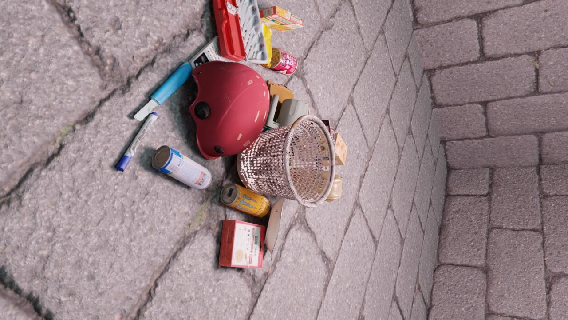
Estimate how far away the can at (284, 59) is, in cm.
123.4
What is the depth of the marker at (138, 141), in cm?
80.6
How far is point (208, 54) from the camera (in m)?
0.985
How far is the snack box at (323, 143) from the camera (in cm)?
135.2
